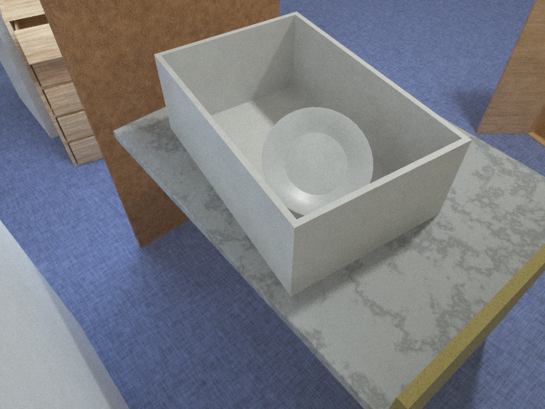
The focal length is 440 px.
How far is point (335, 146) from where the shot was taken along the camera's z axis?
0.958m

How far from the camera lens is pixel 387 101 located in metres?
0.977

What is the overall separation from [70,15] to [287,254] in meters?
0.846

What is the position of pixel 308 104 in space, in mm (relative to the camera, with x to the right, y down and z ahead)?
(104, -285, 1257)

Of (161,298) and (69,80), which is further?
(69,80)

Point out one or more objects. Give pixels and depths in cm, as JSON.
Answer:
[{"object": "plate", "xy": [315, 159], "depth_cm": 94.8}]

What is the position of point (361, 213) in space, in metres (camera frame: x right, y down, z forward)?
(0.159, 0.016, 0.788)

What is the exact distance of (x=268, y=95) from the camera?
1.288 m

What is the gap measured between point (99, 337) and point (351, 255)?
43.31 inches

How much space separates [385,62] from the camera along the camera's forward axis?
8.938 feet

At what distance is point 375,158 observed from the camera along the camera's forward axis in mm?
1104

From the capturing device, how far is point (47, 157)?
218.4 centimetres

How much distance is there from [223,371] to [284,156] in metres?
0.889

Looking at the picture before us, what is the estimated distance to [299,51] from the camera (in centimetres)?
120.9

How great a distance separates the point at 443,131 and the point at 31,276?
0.967m

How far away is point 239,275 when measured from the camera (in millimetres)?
1739

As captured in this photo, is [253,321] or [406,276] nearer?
[406,276]

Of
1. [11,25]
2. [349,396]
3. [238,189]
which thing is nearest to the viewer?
[238,189]
